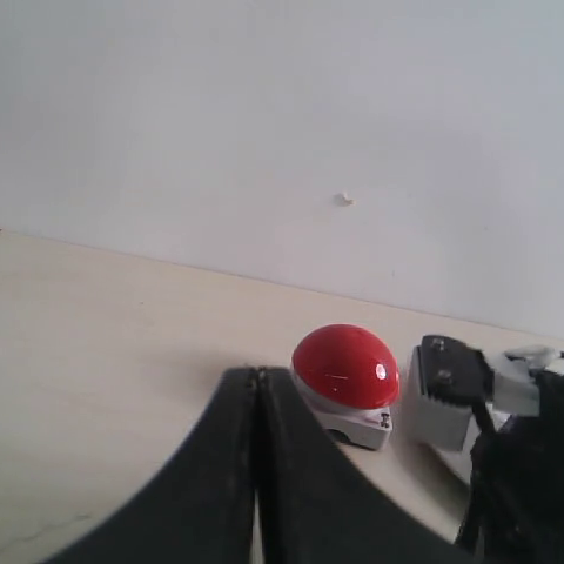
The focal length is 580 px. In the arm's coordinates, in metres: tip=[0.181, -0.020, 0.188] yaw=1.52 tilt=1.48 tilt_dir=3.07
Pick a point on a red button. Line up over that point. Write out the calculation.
Red button: pixel (346, 362)
Spot straight below the gripper: below the picture
Error right in the picture ≈ 0.110 m
Error up in the picture ≈ 0.272 m
Picture right, in the arm's axes = (cos(yaw), sin(yaw)) = (cos(1.52), sin(1.52)) = (0.051, 0.999)
Picture up, in the arm's axes = (-sin(yaw), cos(yaw)) = (-0.999, 0.051)
Move = error right × picture right + error up × picture up = 0.110 × (0.051, 0.999) + 0.272 × (-0.999, 0.051) = (-0.266, 0.124) m
Target = tip + move = (0.181, -0.020) + (-0.266, 0.124) = (-0.085, 0.104) m
Distance to move = √((-0.266)² + 0.124²) = 0.293 m
Lined up before moving (within 0.02 m)? 0.293 ≥ 0.02, so no
